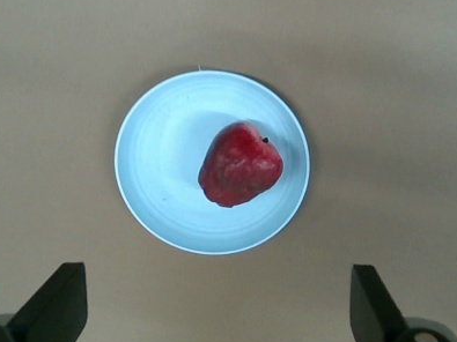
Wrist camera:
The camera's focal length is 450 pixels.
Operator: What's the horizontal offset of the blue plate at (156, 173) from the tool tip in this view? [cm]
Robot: 8.7 cm left
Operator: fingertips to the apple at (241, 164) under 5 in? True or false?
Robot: False
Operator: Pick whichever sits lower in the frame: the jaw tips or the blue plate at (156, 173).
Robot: The jaw tips
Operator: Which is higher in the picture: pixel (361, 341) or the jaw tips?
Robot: The jaw tips
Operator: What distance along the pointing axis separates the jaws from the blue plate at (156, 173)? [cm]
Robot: 31.7 cm
